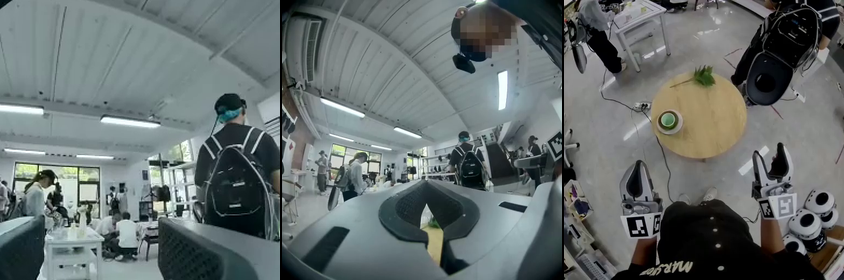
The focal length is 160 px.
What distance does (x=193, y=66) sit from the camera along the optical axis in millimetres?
2271

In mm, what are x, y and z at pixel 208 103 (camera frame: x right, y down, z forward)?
(1415, -725, 3320)

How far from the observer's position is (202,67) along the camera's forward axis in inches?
90.69

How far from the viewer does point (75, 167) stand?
4.460 meters

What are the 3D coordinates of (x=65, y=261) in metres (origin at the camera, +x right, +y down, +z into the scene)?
(-0.669, 1.208, 1.253)

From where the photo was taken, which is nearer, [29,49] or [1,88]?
[29,49]

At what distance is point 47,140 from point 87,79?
101.56 inches

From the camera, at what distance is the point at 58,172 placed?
13.730 feet

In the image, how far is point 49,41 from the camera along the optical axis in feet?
4.903

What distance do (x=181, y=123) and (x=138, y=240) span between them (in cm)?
272.7

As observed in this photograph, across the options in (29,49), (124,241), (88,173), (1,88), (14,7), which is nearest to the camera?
(14,7)

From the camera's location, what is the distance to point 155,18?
4.697 feet

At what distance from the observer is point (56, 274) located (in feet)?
5.761

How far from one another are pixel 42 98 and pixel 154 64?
190.4 cm

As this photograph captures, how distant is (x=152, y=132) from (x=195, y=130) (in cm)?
108.2

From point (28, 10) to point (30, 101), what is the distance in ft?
5.293

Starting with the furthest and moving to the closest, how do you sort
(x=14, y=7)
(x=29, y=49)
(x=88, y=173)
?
(x=88, y=173) > (x=29, y=49) > (x=14, y=7)

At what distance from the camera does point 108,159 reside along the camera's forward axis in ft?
15.291

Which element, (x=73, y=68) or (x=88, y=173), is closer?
(x=73, y=68)

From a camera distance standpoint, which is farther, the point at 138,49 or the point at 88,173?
the point at 88,173

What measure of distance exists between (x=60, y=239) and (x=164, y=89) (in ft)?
8.486

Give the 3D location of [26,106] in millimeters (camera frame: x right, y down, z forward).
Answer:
(-1653, -521, 1988)

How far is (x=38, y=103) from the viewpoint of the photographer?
7.785 feet
